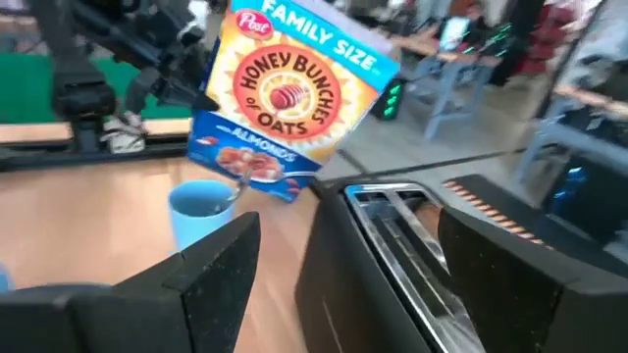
Sideways distance, fingertips to the light blue plastic cup at pixel <194, 197>? Use cm.
Answer: 16.1 left
I need the approach-axis distance from the fingertips to the light blue plastic cup at pixel <194, 197>. Use cm.
Answer: 27.2
